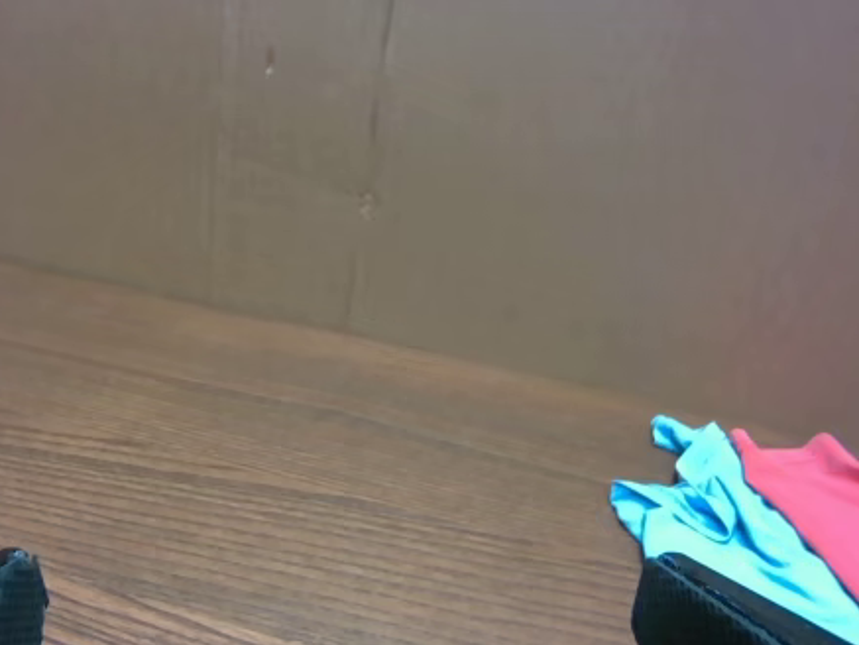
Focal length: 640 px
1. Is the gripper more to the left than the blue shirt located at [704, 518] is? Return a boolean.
true
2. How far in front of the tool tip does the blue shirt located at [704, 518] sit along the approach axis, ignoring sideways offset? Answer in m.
0.269 metres
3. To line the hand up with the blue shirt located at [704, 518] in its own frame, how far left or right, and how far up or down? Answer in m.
right 0.243 metres; down 0.206 metres
